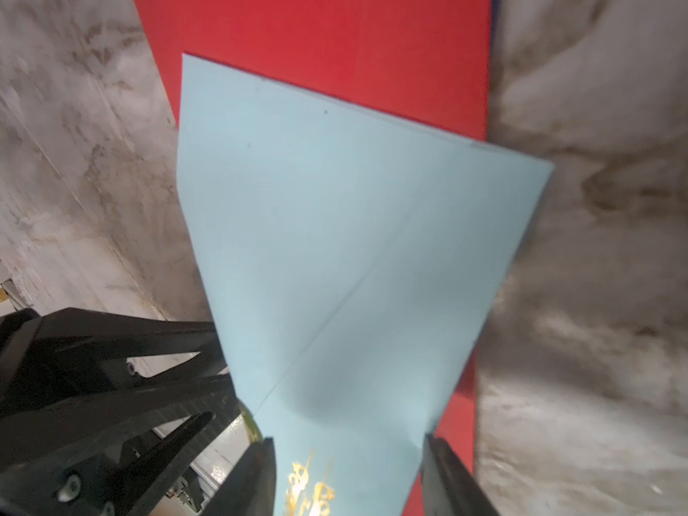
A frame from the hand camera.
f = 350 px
Prompt: If I'm looking through this camera, how far away is the thin light blue paper envelope at pixel column 357, row 217? (in m)
Response: 0.097 m

Prompt: Move the jaws to point at the thin light blue paper envelope at pixel column 357, row 217: how far each way? (in m)
Response: right by 0.002 m, up by 0.054 m

